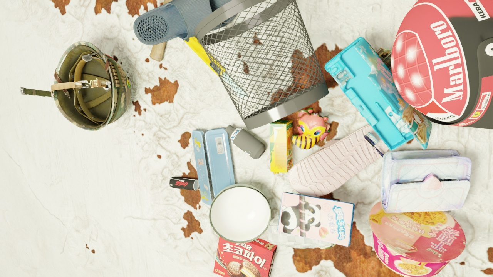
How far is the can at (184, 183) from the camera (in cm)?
98.6
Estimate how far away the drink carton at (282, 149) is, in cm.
84.0
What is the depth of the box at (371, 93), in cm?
67.0
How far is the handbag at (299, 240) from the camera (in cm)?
83.4
